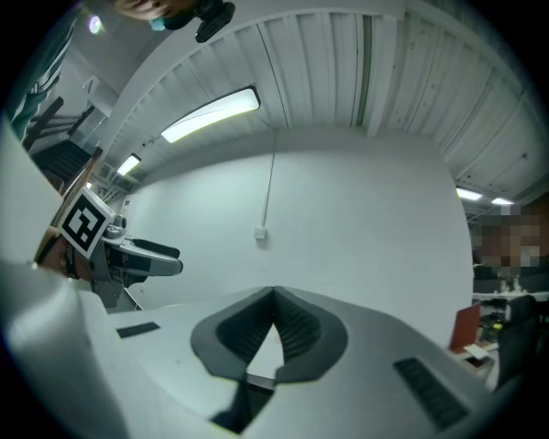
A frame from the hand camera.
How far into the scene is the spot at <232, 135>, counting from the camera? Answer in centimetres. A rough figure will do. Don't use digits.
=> one hundred forty-eight centimetres
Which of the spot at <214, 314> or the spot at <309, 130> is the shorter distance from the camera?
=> the spot at <214, 314>
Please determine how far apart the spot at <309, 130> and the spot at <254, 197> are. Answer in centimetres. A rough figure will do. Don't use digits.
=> one hundred centimetres
